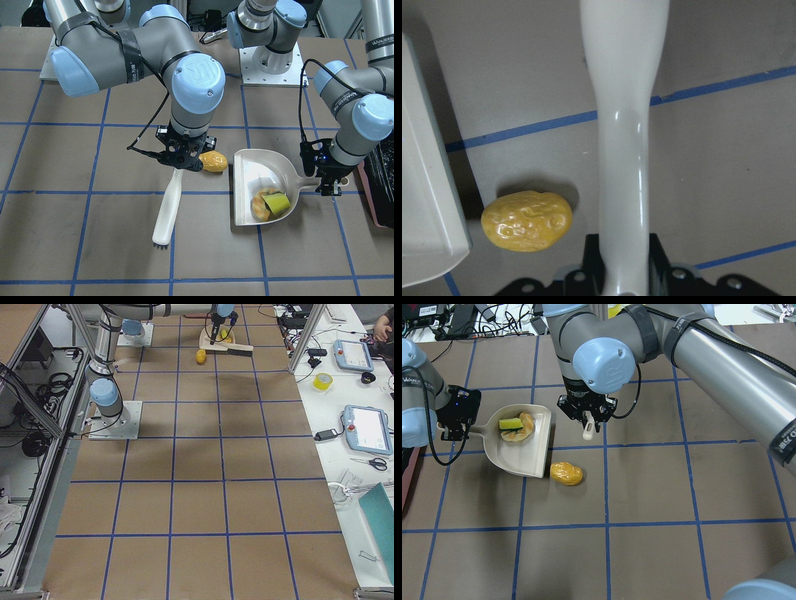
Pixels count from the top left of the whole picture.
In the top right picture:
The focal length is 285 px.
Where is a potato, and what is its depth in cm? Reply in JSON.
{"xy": [527, 220], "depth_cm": 28.7}
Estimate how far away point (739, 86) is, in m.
0.32
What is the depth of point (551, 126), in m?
0.31
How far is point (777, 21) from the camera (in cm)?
29.8
